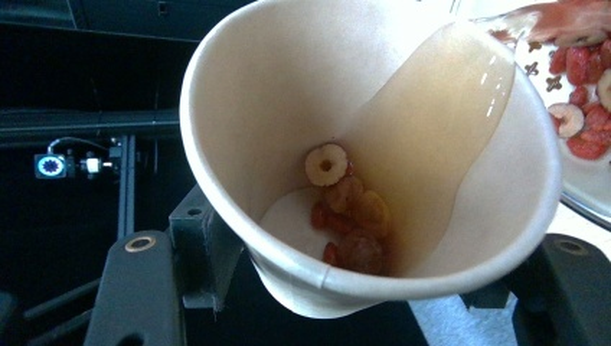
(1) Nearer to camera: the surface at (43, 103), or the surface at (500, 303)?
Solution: the surface at (500, 303)
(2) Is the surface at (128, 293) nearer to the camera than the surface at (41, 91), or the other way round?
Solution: the surface at (128, 293)
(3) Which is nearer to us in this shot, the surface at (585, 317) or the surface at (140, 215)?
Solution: the surface at (585, 317)
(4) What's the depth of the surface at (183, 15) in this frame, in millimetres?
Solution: ~947 mm
